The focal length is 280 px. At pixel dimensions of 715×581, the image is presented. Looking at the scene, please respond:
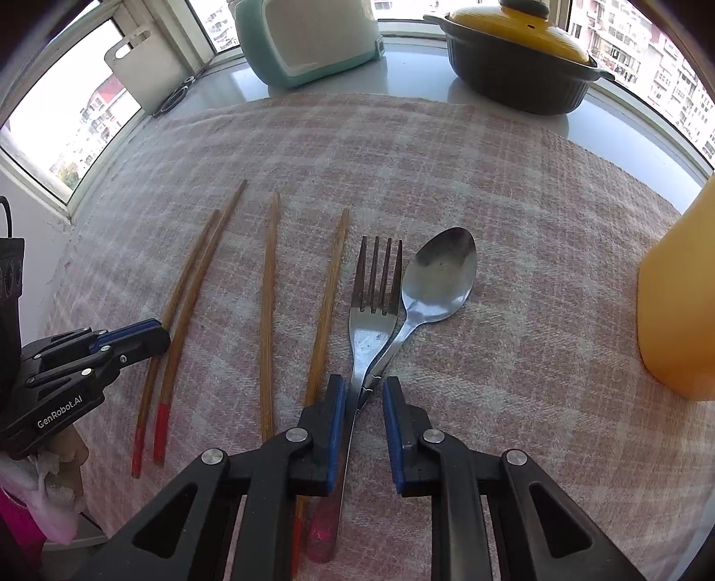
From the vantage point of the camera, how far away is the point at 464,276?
12.8 centimetres

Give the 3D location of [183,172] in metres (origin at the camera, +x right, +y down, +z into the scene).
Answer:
(-0.185, -0.145, 0.219)

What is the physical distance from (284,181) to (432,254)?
122 mm

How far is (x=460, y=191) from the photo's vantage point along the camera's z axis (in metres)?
0.15

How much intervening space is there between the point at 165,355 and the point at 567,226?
283mm

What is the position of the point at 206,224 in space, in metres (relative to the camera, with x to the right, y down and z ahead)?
(-0.120, -0.068, 0.183)

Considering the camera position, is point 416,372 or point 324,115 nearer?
point 416,372

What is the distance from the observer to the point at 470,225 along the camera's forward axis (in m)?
0.14

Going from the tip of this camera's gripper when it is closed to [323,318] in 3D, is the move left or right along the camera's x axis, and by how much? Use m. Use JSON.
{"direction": "left", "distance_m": 0.020}

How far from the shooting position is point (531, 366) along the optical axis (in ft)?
0.38

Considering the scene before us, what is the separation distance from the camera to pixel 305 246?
0.16m

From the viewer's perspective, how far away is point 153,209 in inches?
8.33

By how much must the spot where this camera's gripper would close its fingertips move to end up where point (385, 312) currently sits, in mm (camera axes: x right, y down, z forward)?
(12, -36, 8)

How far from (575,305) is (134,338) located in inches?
10.53

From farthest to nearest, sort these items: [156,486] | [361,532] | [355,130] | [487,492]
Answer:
[355,130] > [156,486] > [361,532] > [487,492]

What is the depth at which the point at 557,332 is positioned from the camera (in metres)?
0.12

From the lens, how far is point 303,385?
5.30 inches

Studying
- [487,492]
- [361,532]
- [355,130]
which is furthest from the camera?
[355,130]

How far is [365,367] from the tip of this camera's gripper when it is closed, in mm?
10

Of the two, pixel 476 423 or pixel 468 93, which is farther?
pixel 468 93

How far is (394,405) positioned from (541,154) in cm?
21.0

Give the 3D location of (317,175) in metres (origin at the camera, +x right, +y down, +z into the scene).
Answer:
(-0.030, -0.095, 0.176)

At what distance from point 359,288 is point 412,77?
25.3cm

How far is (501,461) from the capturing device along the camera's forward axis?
66 millimetres

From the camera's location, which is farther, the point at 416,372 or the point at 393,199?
the point at 393,199

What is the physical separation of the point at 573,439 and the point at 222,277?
0.23 meters

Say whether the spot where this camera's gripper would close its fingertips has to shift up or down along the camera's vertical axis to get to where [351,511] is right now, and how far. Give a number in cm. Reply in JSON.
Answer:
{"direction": "down", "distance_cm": 6.3}
